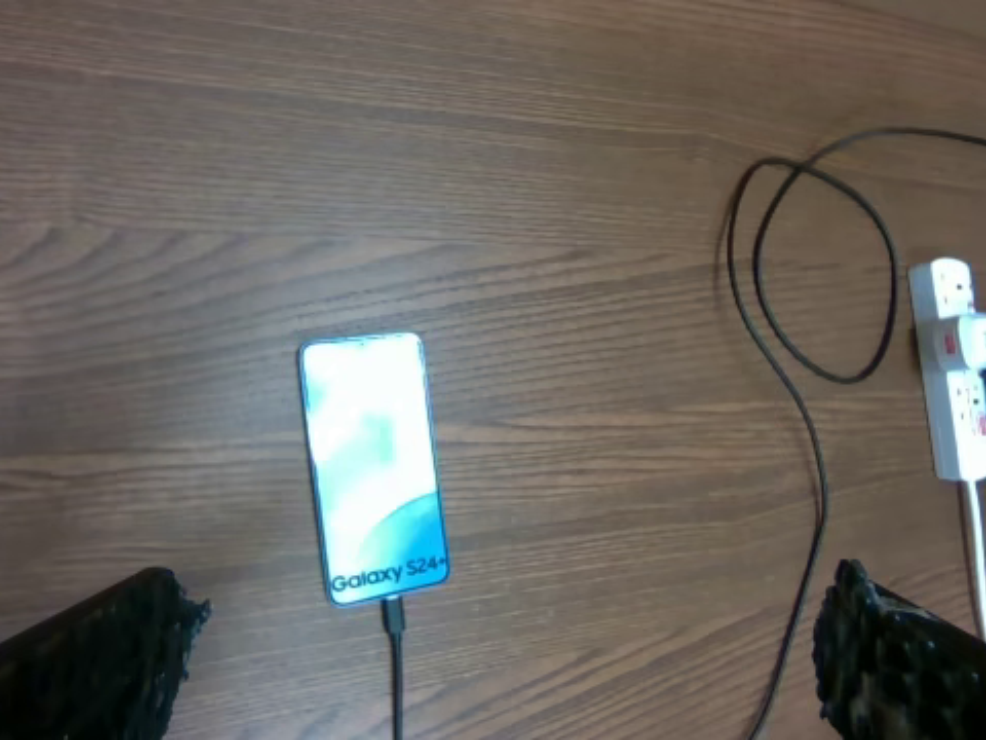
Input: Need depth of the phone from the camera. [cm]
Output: 40.8 cm.
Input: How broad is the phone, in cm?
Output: 7.3 cm.
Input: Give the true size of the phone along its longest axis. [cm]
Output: 15.7 cm.
